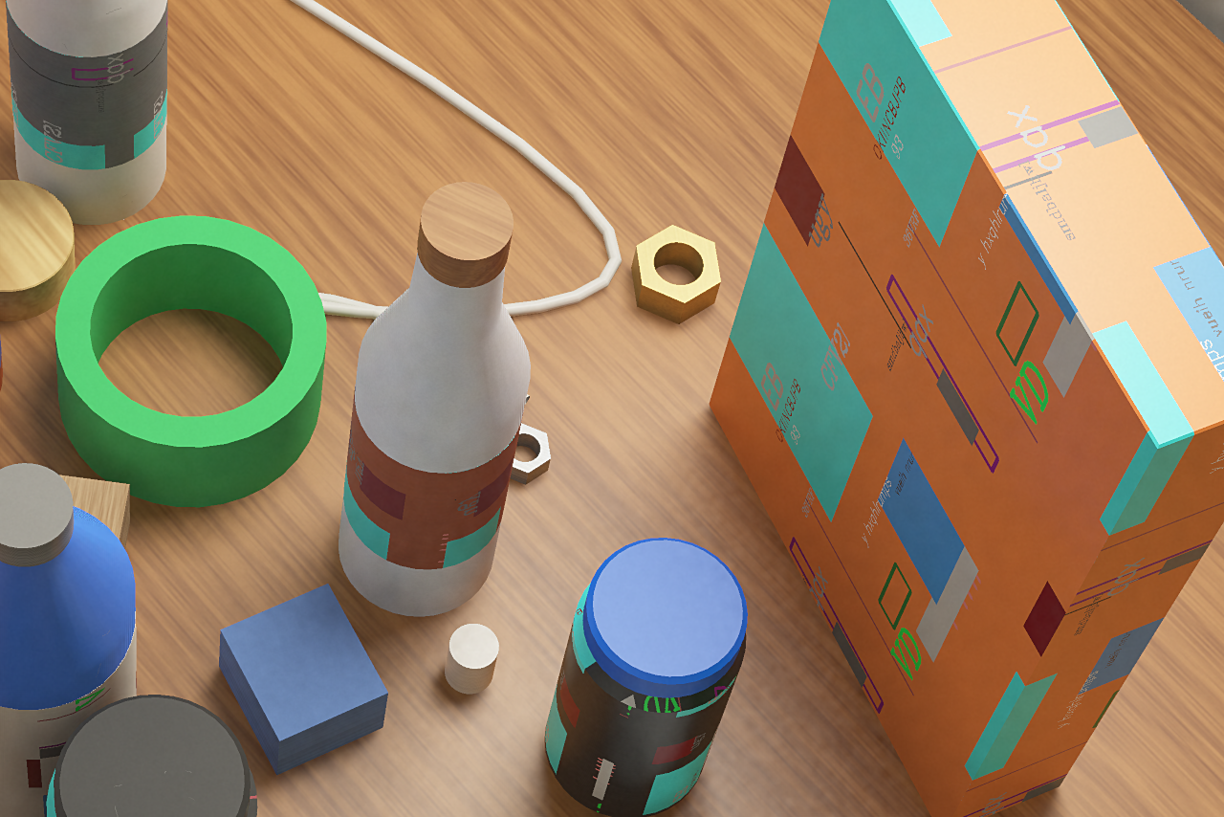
1. Need depth of the cap near (471,658) from the camera. I need it in millimetres. Format: JSON
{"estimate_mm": 1198}
2. In this picture, how far from the camera is the nut near (682,254)? I need it in millimetres. Format: JSON
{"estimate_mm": 1314}
3. Find the distance between the block near (302,678) and the nut near (682,254). I need it in millimetres. Format: JSON
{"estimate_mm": 254}
4. I need to know: is the block near (302,678) over 600 mm from the camera? Format: JSON
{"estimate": true}
